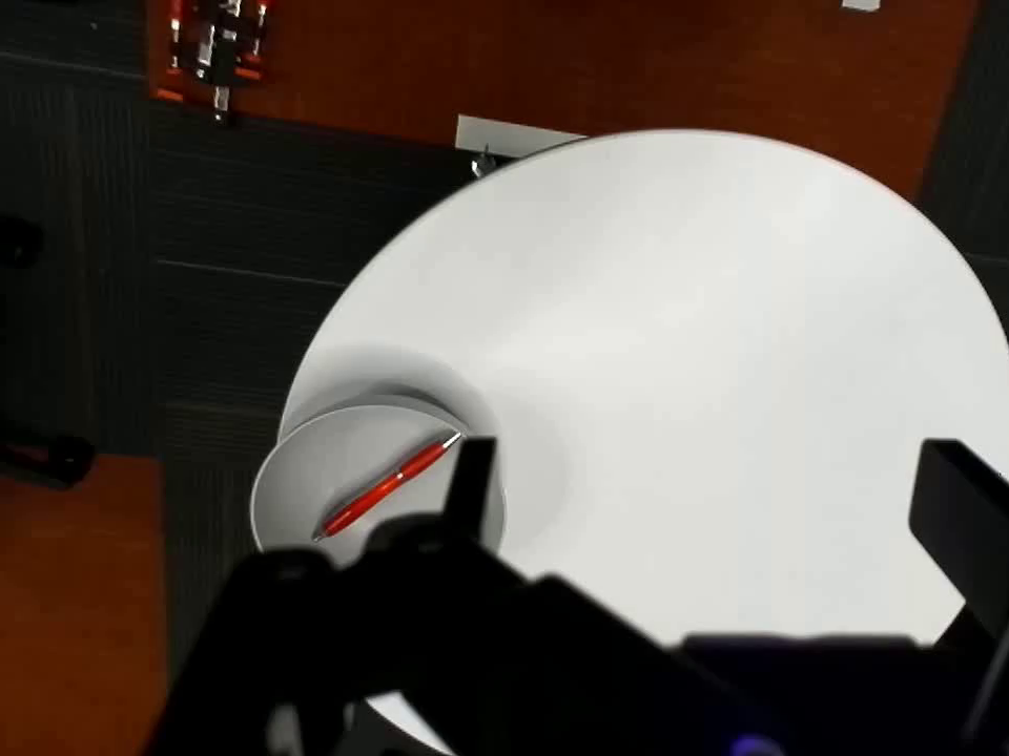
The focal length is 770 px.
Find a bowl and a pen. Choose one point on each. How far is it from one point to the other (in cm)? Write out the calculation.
Bowl: pixel (295, 479), depth: about 54.5 cm
Pen: pixel (388, 487), depth: about 56.1 cm
Offset in the image plane: about 6.2 cm
Depth offset = 56.1 - 54.5 = 1.6 cm
Total distance = sqrt(offset in the image plane^2 + depth offset^2) = sqrt(6.2^2 + 1.6^2) = 6.4 cm
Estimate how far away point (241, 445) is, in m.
1.384
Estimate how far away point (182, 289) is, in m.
1.267
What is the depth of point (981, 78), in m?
1.229
